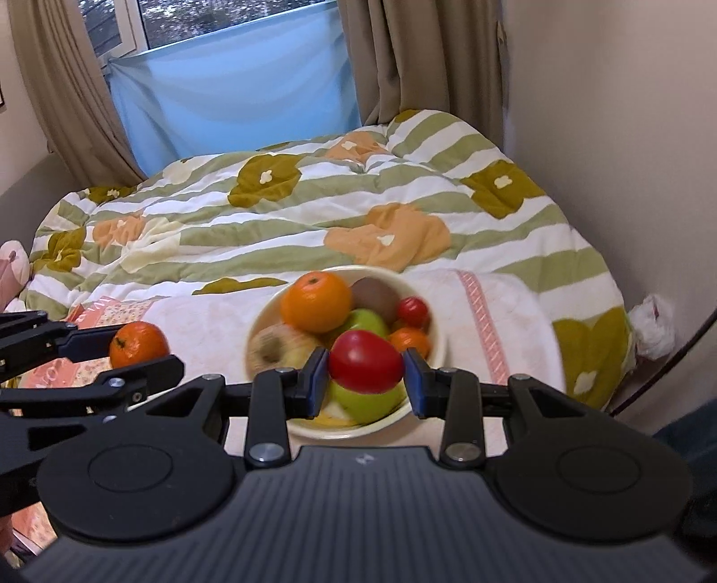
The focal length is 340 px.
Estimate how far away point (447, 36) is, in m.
1.01
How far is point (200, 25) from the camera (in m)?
1.02
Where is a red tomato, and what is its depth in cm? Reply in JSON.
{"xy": [365, 361], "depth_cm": 13.1}
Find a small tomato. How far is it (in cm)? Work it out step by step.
Location: (413, 311)
Endpoints: (397, 308), (430, 315)
Span in pixels = √((430 − 397)² + (315 − 308)²) = 34 px
Physical span ≈ 3.2 cm
Distance = focal length × physical span / span in pixels = 340 × 3.2 / 34 = 32.0 cm
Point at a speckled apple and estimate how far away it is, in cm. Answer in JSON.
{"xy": [274, 347], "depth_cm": 27.4}
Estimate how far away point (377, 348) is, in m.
0.14
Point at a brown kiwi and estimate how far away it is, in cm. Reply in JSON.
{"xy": [374, 293], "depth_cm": 34.3}
